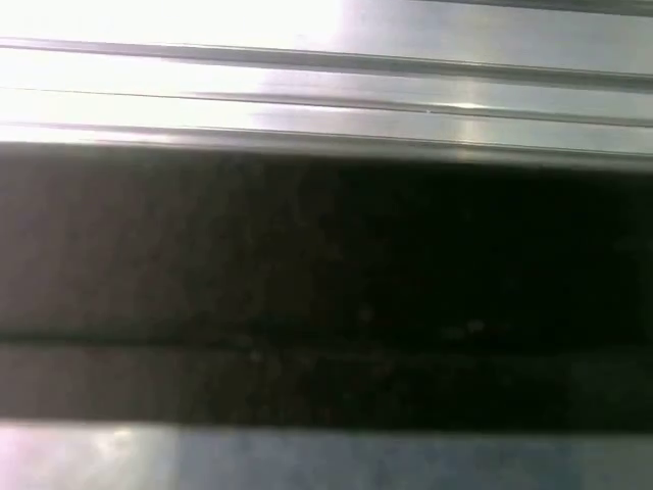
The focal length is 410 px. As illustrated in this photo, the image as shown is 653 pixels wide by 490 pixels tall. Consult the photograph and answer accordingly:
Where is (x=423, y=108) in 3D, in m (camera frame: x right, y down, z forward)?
(0.049, -0.069, 0.197)

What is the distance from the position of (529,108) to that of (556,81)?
2.0 cm

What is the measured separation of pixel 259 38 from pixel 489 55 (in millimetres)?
112

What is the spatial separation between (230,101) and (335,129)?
2.05 inches

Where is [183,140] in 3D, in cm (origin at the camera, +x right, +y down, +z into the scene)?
(-6.7, -5.2, 19.2)

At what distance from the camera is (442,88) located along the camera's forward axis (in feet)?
0.65

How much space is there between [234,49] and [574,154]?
6.88 inches

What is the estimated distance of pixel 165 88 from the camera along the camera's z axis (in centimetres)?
19.2

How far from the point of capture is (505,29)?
19.7 cm

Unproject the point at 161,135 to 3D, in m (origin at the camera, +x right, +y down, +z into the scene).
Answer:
(-0.077, -0.054, 0.192)

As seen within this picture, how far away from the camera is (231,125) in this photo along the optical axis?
0.637 ft

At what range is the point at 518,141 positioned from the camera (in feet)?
0.65

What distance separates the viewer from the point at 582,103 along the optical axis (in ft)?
0.66

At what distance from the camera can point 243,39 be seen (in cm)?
19.2

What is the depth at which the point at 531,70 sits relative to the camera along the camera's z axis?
19.8 cm

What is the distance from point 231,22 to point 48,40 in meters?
0.09

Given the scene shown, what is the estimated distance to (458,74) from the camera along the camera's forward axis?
0.646 feet

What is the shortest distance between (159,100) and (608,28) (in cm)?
22.3
